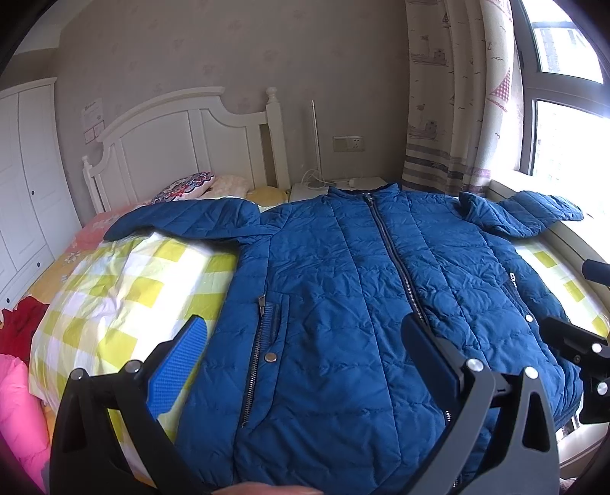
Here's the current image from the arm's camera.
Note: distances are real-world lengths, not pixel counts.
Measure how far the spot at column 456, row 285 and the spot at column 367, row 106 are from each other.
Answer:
about 1.171 m
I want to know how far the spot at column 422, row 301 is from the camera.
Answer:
about 0.279 m
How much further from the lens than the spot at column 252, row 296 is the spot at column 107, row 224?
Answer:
about 0.726 m
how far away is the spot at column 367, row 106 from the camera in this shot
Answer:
about 1.091 m
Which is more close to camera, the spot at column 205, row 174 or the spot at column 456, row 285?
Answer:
the spot at column 456, row 285
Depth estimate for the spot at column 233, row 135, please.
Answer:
about 1.149 m
